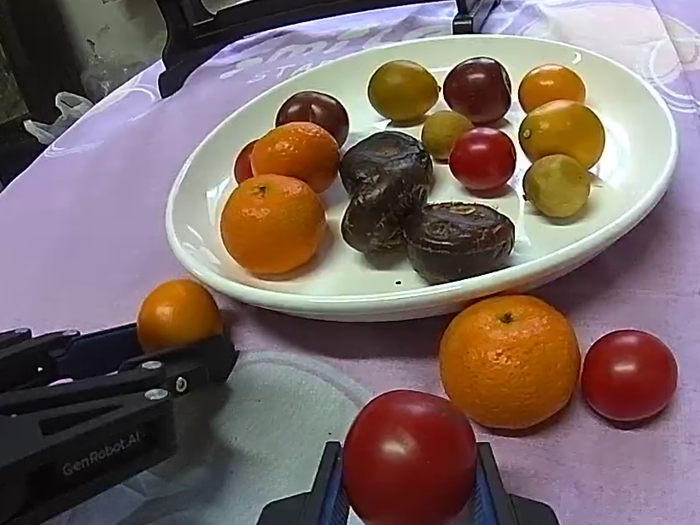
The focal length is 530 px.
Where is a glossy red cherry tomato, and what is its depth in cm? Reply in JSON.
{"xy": [409, 463], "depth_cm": 10.6}
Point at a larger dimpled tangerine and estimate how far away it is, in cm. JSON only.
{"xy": [510, 361], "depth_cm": 14.6}
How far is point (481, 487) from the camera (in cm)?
10.7
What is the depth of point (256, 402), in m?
0.194
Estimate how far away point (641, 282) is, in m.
0.192
